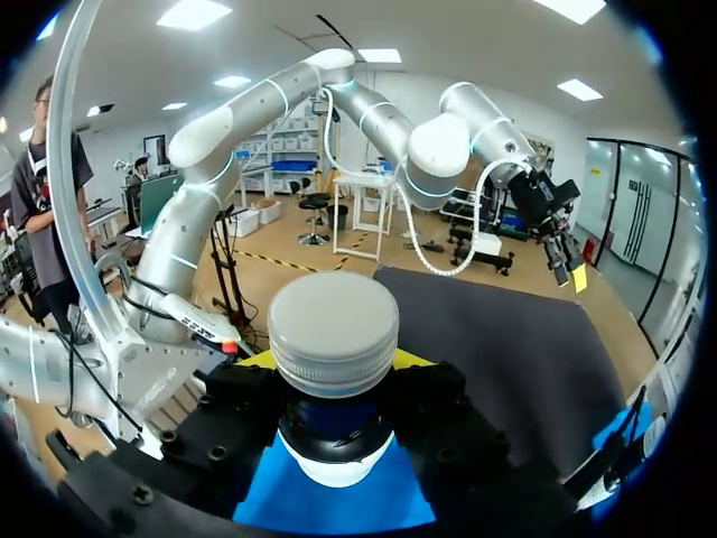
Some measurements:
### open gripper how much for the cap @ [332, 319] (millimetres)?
40 millimetres

